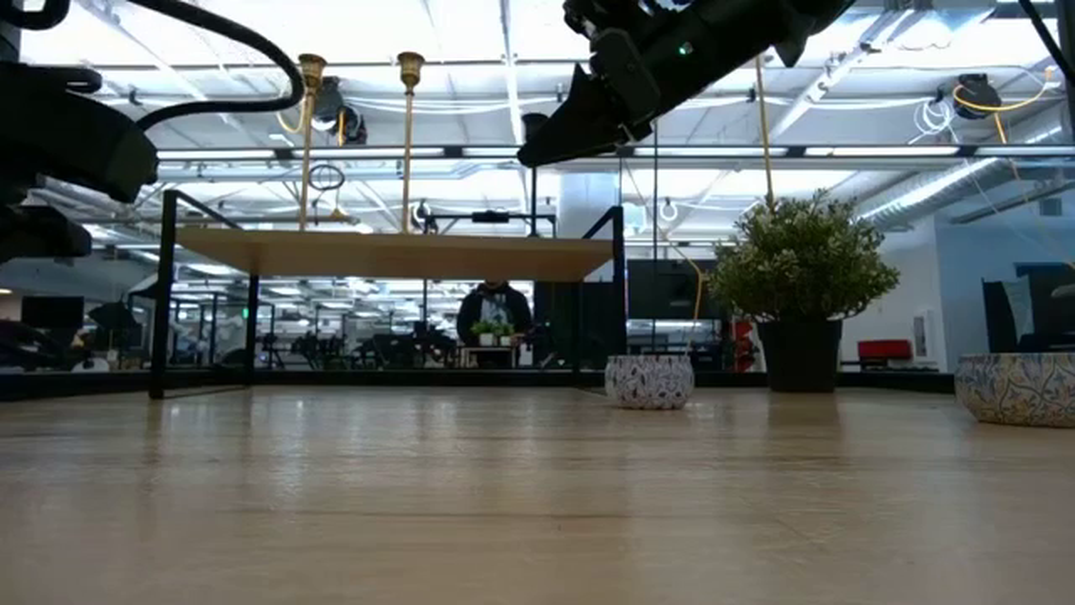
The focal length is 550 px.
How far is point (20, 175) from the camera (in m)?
0.267
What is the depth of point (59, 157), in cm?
23.7
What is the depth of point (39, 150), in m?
0.235
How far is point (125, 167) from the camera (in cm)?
26.3
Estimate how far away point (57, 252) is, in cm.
32.5
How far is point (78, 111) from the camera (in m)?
0.242
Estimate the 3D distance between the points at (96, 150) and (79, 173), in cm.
2.6
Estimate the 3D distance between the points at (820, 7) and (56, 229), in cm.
50.2
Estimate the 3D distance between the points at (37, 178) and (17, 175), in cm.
1.1
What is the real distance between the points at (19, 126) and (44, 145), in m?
0.012
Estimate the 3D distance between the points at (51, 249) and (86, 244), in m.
0.023
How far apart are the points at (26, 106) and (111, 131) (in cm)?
3.1
